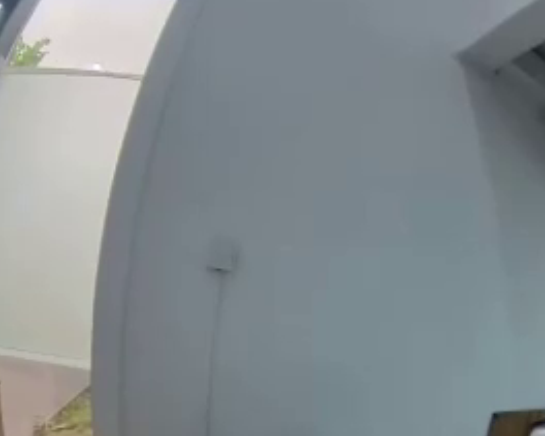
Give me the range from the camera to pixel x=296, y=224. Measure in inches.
Maybe 41.3 inches.
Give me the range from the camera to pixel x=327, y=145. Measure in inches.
Maybe 44.2 inches.
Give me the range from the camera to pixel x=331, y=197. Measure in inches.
Maybe 42.8 inches.
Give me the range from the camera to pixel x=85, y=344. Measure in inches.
Maybe 45.9 inches.
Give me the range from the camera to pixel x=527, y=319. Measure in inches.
Maybe 45.6 inches.
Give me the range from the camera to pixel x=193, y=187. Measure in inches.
Maybe 40.3 inches.
